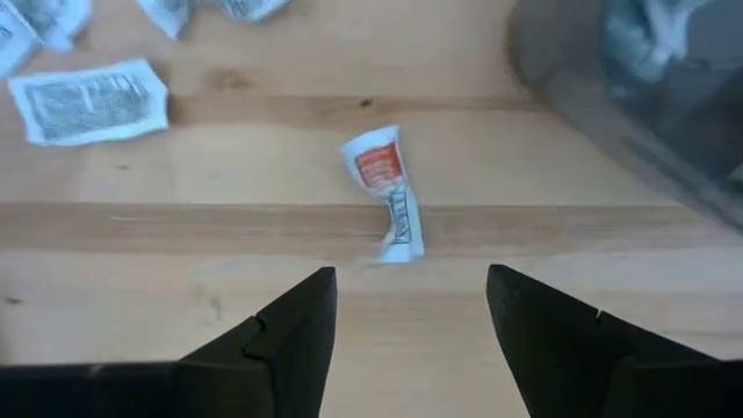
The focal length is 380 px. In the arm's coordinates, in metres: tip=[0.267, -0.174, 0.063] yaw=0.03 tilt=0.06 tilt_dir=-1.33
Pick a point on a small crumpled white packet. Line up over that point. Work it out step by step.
Small crumpled white packet: at (383, 191)
Going straight down, the gripper lands at: (396, 199)
Offset right in the picture ≈ -0.006 m
Offset up in the picture ≈ 0.004 m
Picture right, in the arm's axes = (cos(yaw), sin(yaw)) = (cos(0.03), sin(0.03)) = (1.000, 0.030)
Picture up, in the arm's axes = (-sin(yaw), cos(yaw)) = (-0.030, 1.000)
Move = offset right × picture right + offset up × picture up = -0.006 × (1.000, 0.030) + 0.004 × (-0.030, 1.000) = (-0.006, 0.004) m
New position = tip + move = (0.267, -0.174) + (-0.006, 0.004) = (0.261, -0.170) m
Length of the move = √((-0.006)² + 0.004²) = 0.007 m
Lined up before moving (within 0.02 m)? 0.007 < 0.02, so yes
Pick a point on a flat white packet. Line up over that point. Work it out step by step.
Flat white packet: at (89, 103)
Going straight down, the gripper lands at: (396, 199)
Offset right in the picture ≈ -0.127 m
Offset up in the picture ≈ 0.043 m
Picture right, in the arm's axes = (cos(yaw), sin(yaw)) = (cos(0.03), sin(0.03)) = (1.000, 0.030)
Picture up, in the arm's axes = (-sin(yaw), cos(yaw)) = (-0.030, 1.000)
Move = offset right × picture right + offset up × picture up = -0.127 × (1.000, 0.030) + 0.043 × (-0.030, 1.000) = (-0.128, 0.039) m
New position = tip + move = (0.267, -0.174) + (-0.128, 0.039) = (0.139, -0.135) m
Length of the move = √((-0.128)² + 0.039²) = 0.134 m
Lined up before moving (within 0.02 m)? 0.134 ≥ 0.02, so no
